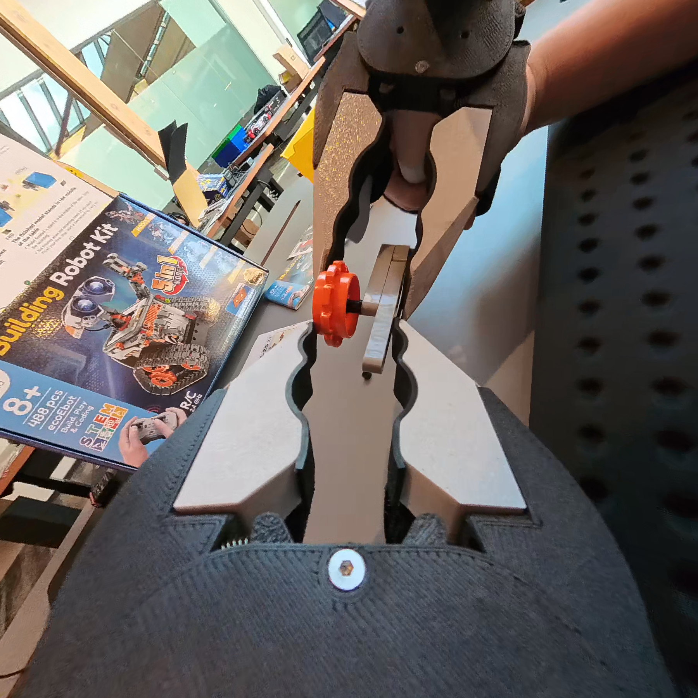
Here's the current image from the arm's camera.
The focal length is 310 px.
Q: So which is further, the spot at pixel (570, 244) or the orange gear seen at (334, 302)?
a) the orange gear seen at (334, 302)
b) the spot at pixel (570, 244)
A: b
Q: Tell me how far into the scene the blue box seen at (105, 322) sits, measured from the camera.
a) 17.7cm
b) 37.9cm
c) 8.3cm
d) 81.4cm
A: b
Q: What's the depth of the black dotted mat seen at (648, 302) in this frame?
a) 20.4cm
b) 13.5cm
A: b
Q: The spot at pixel (251, 526) is how far from the camera?
a) 6.5cm
b) 3.3cm
A: a
